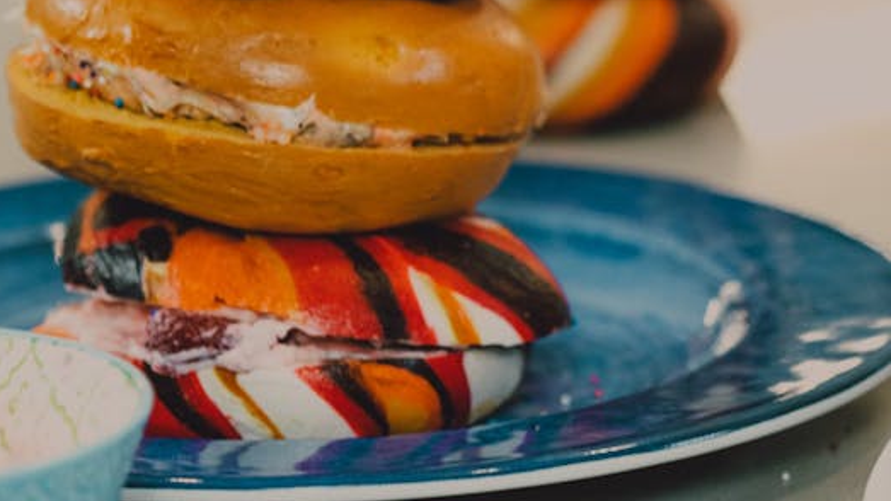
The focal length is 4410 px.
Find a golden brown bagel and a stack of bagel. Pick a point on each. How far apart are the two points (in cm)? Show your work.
Golden brown bagel: pixel (276, 70), depth ≈ 86.4 cm
Stack of bagel: pixel (280, 77), depth ≈ 86.4 cm
Offset across the image ≈ 0.2 cm
Depth offset = 86.4 − 86.4 = 0.0 cm
Total distance = √(offset across the image² + depth offset²) = √(0.2² + 0.0²) = 0.2 cm
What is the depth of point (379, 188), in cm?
87.2
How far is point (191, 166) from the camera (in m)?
0.87
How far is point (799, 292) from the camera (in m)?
0.94
